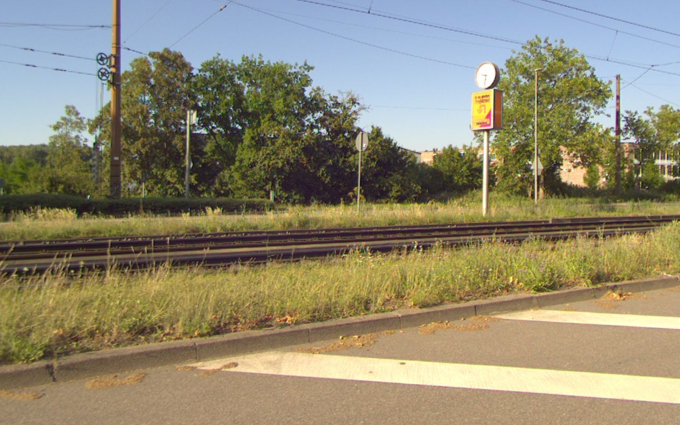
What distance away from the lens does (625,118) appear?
5491cm

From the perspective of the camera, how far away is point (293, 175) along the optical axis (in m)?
42.3

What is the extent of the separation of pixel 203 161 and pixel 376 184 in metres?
13.9

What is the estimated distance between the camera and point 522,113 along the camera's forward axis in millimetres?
50363

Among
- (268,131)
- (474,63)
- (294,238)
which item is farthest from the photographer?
(268,131)

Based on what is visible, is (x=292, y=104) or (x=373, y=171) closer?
(x=292, y=104)

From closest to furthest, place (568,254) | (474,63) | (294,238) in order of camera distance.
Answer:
(568,254)
(294,238)
(474,63)

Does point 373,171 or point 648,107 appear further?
point 648,107

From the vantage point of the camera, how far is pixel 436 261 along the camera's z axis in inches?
278

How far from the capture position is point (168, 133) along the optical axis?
4103 cm

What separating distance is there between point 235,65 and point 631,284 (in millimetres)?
40371

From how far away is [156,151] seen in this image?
41.6 meters

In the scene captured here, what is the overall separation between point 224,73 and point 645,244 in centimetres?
3771

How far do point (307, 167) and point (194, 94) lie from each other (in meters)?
10.1

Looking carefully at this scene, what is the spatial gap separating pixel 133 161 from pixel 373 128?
61.1 feet

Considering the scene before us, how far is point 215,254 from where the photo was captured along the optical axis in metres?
9.21

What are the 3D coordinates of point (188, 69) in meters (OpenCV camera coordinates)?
(-11.80, -10.69, 41.67)

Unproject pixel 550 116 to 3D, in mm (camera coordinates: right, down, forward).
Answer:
(17377, -7663, 45526)

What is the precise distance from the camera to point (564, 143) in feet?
146

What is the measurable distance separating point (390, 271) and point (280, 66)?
4193 centimetres

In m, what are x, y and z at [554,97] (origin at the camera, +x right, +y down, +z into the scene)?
(18.84, -9.72, 48.30)

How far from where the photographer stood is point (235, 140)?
43639 mm
